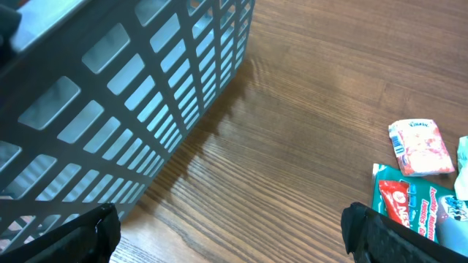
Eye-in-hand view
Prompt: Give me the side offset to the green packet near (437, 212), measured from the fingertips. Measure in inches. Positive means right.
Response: 9.9

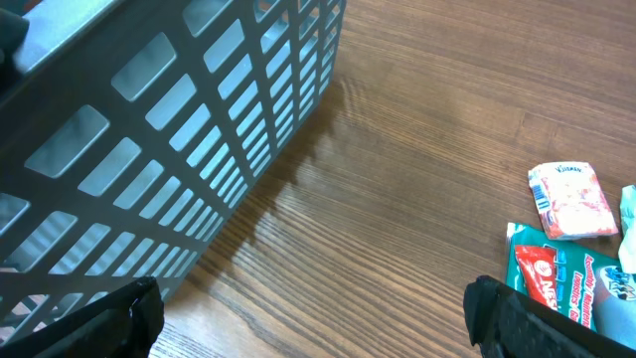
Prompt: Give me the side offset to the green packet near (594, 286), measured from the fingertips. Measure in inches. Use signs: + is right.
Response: 9.9

